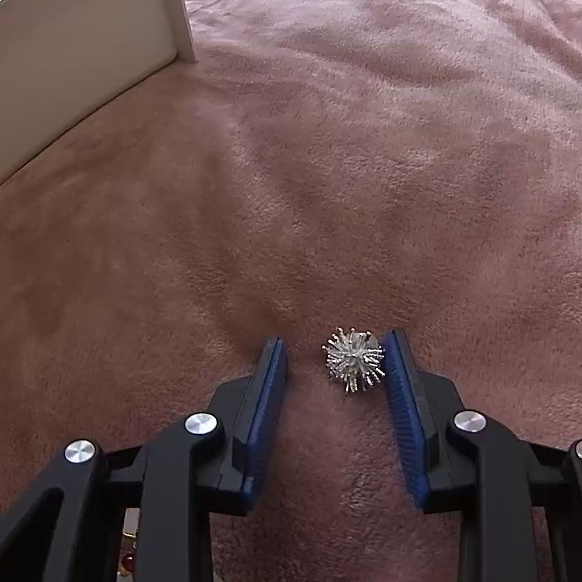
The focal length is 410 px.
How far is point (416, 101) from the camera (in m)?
0.183
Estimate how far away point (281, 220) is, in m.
0.143
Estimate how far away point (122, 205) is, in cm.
15.3
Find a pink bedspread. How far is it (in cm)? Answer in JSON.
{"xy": [519, 153], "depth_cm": 15.3}
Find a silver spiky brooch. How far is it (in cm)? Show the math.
Location: (353, 356)
Edge pixels: (326, 365), (382, 352)
Span in pixels = sqrt((382 - 326)^2 + (365 - 352)^2) = 57 px
Real span ≈ 1.6 cm
Depth = focal length * real span / span in pixels = 410 * 1.6 / 57 = 11.5 cm
